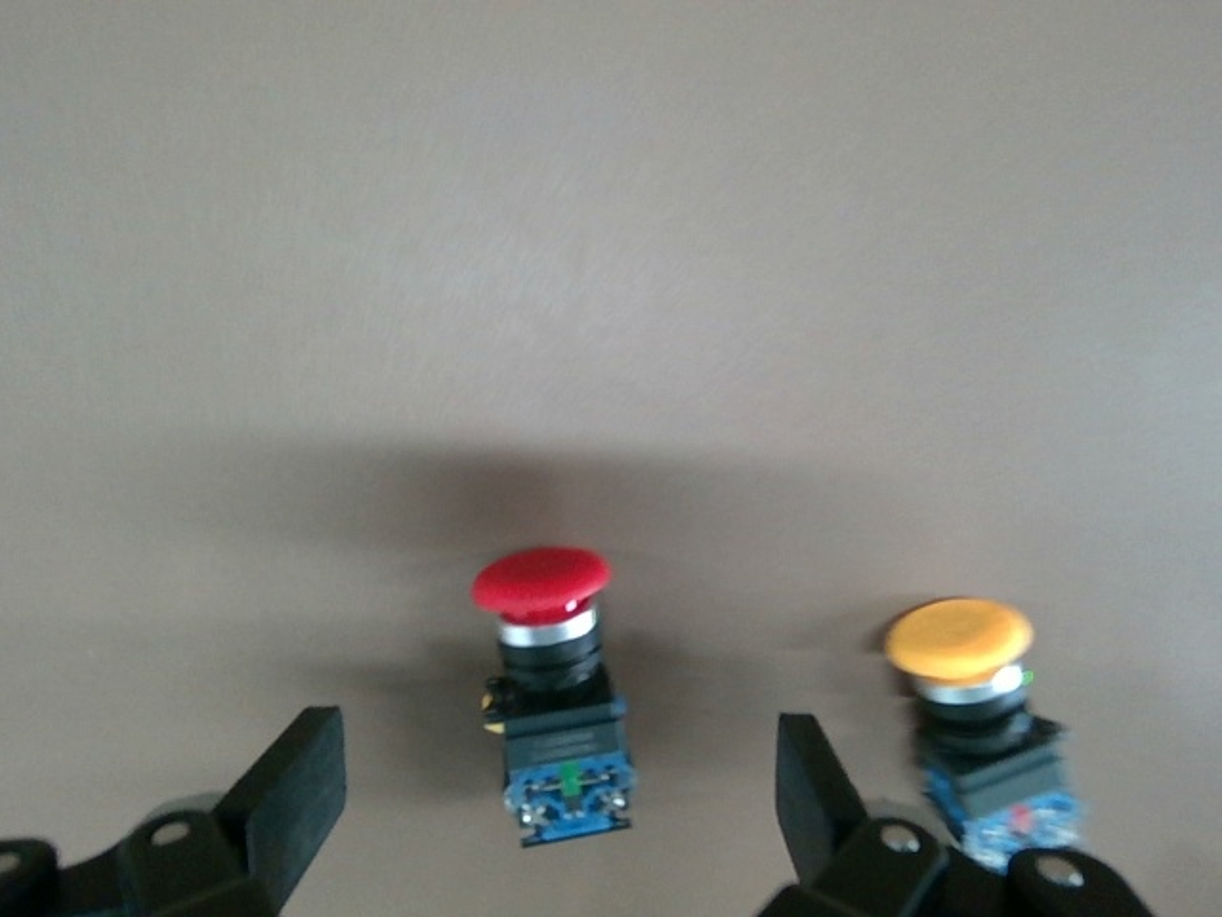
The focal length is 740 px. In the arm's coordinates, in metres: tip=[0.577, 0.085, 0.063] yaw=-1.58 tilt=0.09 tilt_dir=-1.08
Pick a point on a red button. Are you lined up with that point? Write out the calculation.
Red button: at (537, 587)
Spot straight below the gripper: (563, 666)
Error right in the picture ≈ -0.006 m
Error up in the picture ≈ 0.022 m
Picture right, in the arm's axes = (cos(yaw), sin(yaw)) = (cos(-1.58), sin(-1.58)) = (-0.009, -1.000)
Picture up, in the arm's axes = (-sin(yaw), cos(yaw)) = (1.000, -0.009)
Move = error right × picture right + error up × picture up = -0.006 × (-0.009, -1.000) + 0.022 × (1.000, -0.009) = (0.022, 0.006) m
Target = tip + move = (0.577, 0.085) + (0.022, 0.006) = (0.599, 0.091) m
Distance to move = √(0.022² + 0.006²) = 0.023 m
Lined up (within 0.02 m)? 0.023 ≥ 0.02, so no
